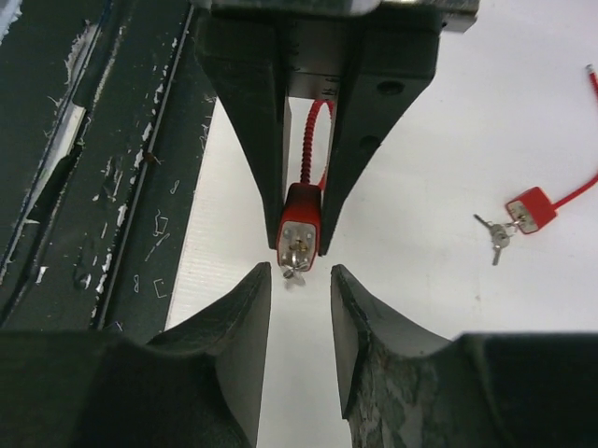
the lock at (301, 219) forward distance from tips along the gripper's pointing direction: 1.1 inches.
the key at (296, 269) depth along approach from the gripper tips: 0.6 inches.
